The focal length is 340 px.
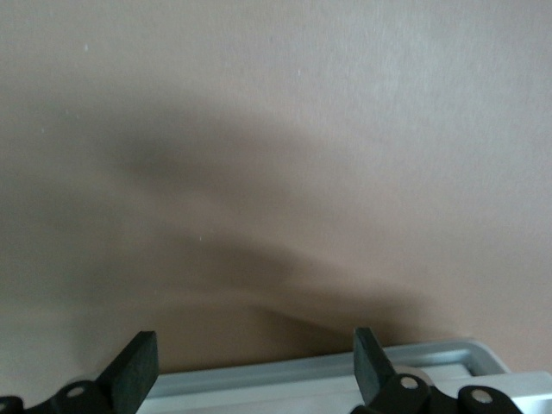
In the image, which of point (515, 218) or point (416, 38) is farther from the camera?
point (515, 218)

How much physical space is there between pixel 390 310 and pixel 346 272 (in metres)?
0.041

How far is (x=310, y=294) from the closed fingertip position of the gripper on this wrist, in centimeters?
5.7

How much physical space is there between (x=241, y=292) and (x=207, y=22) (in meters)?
0.153

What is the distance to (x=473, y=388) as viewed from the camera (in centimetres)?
9.9

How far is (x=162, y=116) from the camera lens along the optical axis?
7.01 inches

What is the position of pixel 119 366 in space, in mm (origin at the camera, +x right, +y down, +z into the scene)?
(-57, 56, 118)

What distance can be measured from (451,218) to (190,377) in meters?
0.194

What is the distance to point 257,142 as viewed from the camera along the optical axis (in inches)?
7.13

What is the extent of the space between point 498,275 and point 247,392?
0.170 meters

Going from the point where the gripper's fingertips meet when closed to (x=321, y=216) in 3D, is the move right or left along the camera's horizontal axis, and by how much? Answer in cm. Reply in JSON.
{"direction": "right", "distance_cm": 3.5}

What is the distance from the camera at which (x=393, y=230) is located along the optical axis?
195 millimetres

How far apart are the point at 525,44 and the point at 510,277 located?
0.130 meters

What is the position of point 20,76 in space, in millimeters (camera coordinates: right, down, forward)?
(-135, -70, 174)

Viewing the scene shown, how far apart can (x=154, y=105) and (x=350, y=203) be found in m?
0.119

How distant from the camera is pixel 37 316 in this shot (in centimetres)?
22.4

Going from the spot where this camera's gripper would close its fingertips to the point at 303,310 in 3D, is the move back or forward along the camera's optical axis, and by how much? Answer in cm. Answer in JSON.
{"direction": "forward", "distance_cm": 5.2}

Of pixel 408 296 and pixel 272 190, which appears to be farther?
pixel 408 296

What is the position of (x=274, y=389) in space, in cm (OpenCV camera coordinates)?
(-0.2, 10.9, 20.3)

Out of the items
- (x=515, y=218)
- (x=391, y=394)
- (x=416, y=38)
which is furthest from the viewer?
(x=515, y=218)

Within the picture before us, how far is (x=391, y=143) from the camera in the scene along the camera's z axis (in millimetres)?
179

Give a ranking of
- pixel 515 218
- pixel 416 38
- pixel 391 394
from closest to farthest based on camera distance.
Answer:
pixel 391 394
pixel 416 38
pixel 515 218

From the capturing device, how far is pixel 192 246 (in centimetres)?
20.3

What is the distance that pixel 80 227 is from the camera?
0.660 ft

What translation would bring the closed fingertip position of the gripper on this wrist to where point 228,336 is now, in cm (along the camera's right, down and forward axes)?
(-2.3, 2.3, 6.1)

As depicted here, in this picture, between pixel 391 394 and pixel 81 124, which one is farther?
pixel 81 124

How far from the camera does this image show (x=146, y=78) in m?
0.172
